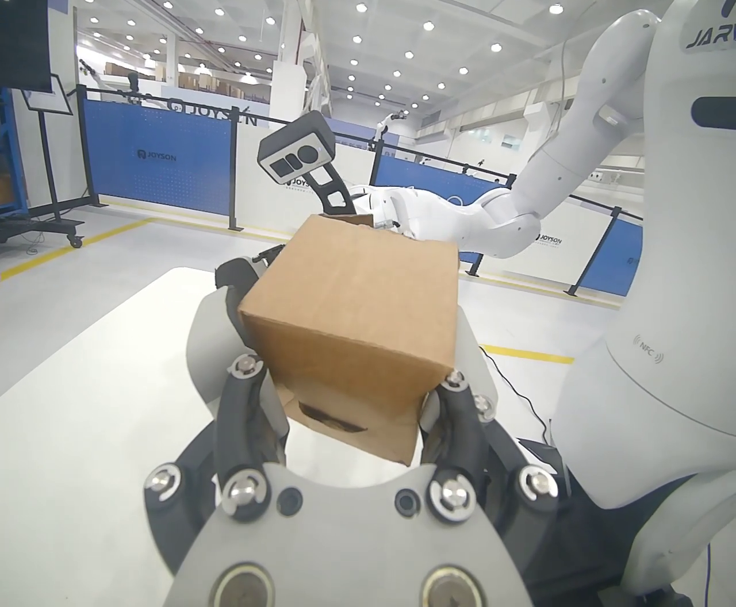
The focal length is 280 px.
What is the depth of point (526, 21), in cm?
382.6
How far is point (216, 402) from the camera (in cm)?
8.7
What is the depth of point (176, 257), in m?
2.163
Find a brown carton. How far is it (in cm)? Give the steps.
Pixel: (351, 319)
Opposite edges: (256, 283), (452, 365)
Span in the image = sqrt((452 - 256)**2 + (365 - 283)**2) = 212 px
Actual span ~ 7.4 cm
Distance = focal length * actual span / span in the image = 280 * 7.4 / 212 = 9.8 cm
